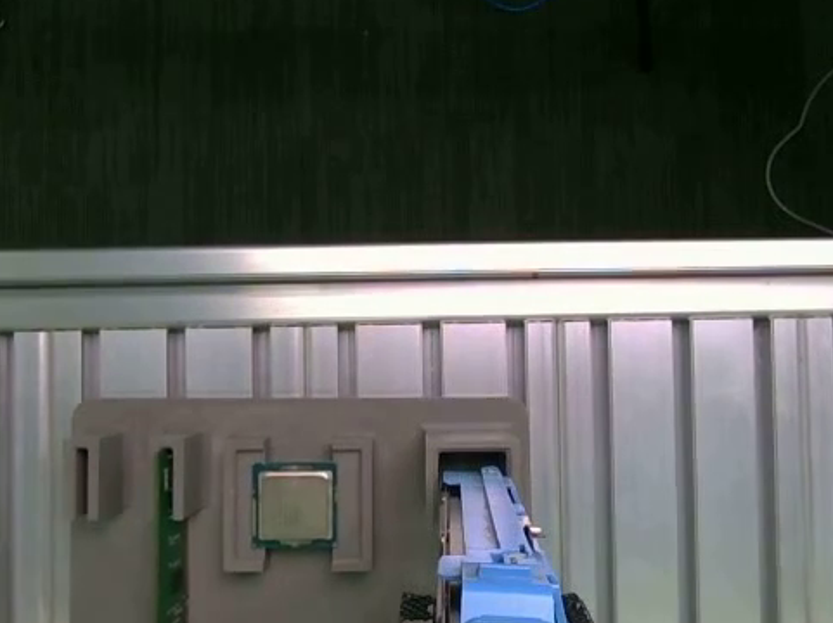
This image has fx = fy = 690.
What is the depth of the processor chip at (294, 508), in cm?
29.8
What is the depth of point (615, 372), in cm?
32.4
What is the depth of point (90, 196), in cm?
111.9
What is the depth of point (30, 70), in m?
1.12
